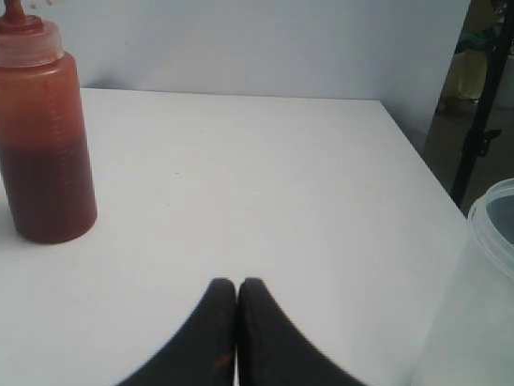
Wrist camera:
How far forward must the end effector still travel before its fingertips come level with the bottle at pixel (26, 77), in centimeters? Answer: 23.2 centimeters
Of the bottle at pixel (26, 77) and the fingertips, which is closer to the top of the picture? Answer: The bottle at pixel (26, 77)
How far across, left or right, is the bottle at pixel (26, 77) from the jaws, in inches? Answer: Left by 5.4 inches
